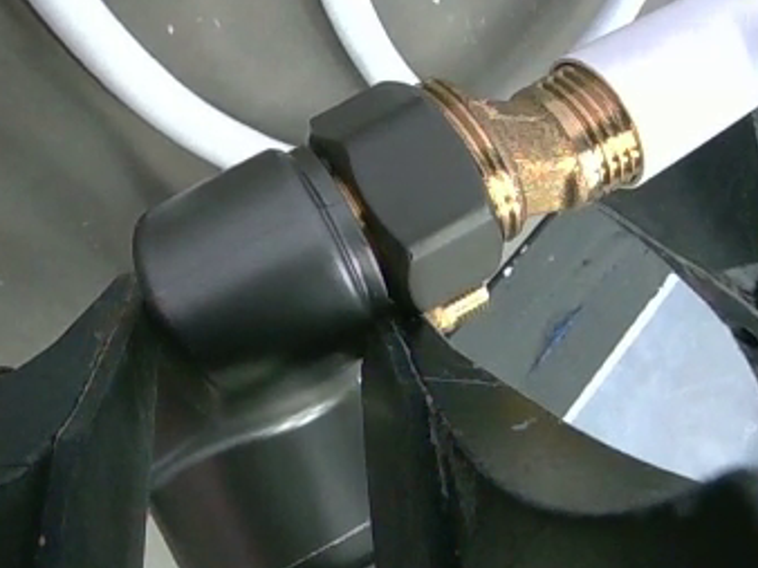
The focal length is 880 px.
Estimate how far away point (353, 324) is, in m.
0.116
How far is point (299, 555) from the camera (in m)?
0.142
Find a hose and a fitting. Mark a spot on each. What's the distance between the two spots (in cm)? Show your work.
Hose: at (696, 61), depth ≈ 12.6 cm
Fitting: at (250, 257), depth ≈ 11.1 cm
Gap in the image plane ≈ 7.0 cm
Depth gap = 12.6 - 11.1 = 1.5 cm
Total distance = sqrt(gap in the image plane^2 + depth gap^2) = sqrt(7.0^2 + 1.5^2) = 7.2 cm
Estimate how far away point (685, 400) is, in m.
0.558
